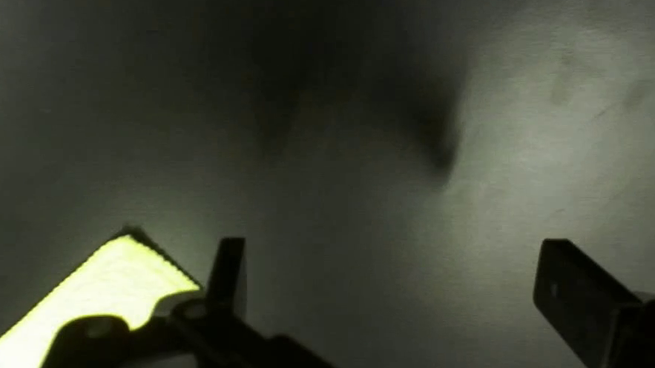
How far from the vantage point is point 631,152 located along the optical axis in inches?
7.77

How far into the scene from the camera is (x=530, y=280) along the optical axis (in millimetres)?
218

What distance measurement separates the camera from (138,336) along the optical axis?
0.11m

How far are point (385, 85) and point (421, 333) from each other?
10.7cm

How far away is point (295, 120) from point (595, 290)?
0.324ft

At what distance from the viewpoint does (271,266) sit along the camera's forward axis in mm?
204

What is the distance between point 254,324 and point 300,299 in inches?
0.87

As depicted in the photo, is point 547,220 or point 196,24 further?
point 547,220

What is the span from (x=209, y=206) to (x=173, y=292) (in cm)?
3.7

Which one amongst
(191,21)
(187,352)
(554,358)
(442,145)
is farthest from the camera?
(554,358)

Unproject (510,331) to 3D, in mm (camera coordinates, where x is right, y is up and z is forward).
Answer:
(75, -61, 229)

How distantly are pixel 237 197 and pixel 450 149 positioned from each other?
0.08 meters

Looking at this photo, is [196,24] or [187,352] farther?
[196,24]

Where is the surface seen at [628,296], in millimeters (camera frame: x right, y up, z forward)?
(70, -26, 132)

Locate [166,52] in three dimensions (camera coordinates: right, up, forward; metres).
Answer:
(-0.050, 0.041, 0.166)

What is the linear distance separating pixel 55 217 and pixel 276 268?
8.2cm

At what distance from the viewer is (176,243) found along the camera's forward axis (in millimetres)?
196

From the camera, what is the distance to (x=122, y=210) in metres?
0.19

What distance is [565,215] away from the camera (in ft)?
0.68

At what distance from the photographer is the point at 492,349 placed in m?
0.23

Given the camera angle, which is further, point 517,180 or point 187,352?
point 517,180

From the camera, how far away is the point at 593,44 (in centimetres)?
17.9

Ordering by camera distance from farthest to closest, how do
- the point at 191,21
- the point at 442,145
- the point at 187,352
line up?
the point at 442,145
the point at 191,21
the point at 187,352
